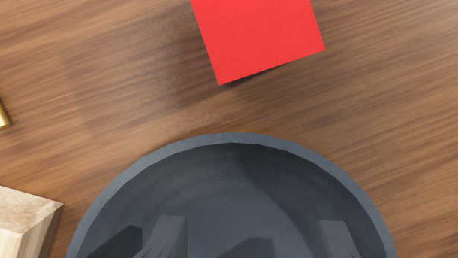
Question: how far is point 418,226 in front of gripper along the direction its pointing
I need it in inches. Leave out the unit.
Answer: 0.7

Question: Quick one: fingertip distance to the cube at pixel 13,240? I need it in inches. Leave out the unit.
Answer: 2.5

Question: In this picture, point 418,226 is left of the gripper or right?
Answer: right

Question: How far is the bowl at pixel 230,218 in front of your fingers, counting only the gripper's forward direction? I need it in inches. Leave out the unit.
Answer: 0.5

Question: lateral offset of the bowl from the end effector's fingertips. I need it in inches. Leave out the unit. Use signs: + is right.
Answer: -0.3

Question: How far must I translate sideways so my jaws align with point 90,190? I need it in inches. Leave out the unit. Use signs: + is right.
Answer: -2.1

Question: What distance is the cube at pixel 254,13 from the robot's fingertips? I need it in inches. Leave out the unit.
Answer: 2.6

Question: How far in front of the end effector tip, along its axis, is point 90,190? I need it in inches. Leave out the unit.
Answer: 0.5

